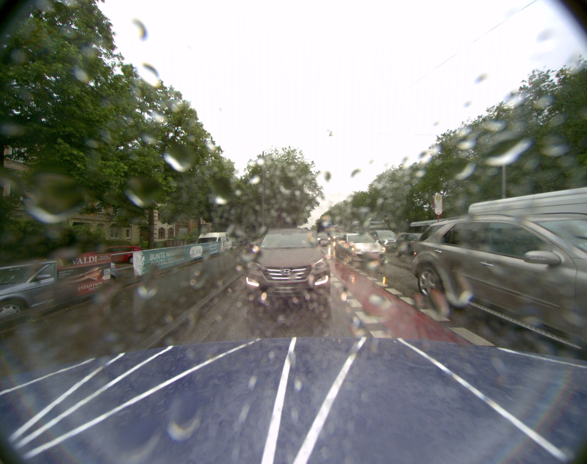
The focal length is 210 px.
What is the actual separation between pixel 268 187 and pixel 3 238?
123ft

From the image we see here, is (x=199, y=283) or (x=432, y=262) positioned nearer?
(x=432, y=262)

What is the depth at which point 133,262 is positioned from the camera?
5871 millimetres

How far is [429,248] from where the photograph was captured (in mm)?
4583

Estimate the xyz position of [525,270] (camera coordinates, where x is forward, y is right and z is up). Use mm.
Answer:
(2470, 2761, -437)

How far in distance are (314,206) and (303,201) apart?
13.5m

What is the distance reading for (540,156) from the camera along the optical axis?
94.4 ft

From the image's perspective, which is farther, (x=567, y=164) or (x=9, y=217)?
(x=567, y=164)

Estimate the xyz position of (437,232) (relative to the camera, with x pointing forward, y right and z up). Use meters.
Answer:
(4.51, 3.12, 0.04)

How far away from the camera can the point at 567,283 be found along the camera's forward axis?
88.2 inches

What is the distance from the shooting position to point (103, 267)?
494 cm

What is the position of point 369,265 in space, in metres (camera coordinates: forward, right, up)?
(9.57, 3.49, -1.45)

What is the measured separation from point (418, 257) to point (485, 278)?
1765 millimetres

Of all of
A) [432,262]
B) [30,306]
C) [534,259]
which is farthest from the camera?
[30,306]

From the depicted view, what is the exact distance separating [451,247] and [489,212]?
12.7ft

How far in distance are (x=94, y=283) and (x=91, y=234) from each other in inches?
792

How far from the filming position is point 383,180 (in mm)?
67108

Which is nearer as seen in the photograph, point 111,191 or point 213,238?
point 111,191

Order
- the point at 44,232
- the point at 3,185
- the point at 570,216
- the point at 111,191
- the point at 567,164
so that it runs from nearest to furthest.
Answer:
the point at 570,216, the point at 111,191, the point at 3,185, the point at 44,232, the point at 567,164

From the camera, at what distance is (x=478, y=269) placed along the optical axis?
126 inches

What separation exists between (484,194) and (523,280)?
37.9 metres

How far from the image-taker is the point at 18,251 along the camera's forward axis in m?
14.3

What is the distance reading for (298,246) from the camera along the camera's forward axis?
6.01 metres
